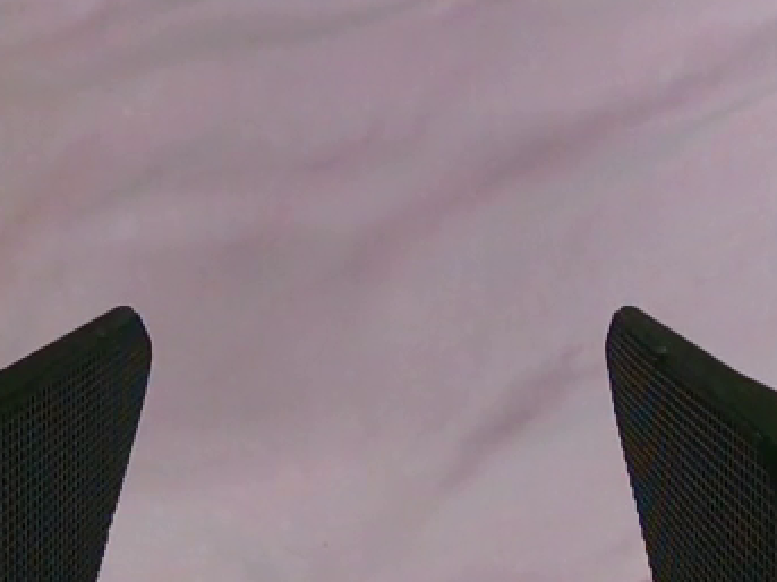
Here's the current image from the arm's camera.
jaw tip to the pink cloth seen at x=427, y=184 distance (m): 0.106
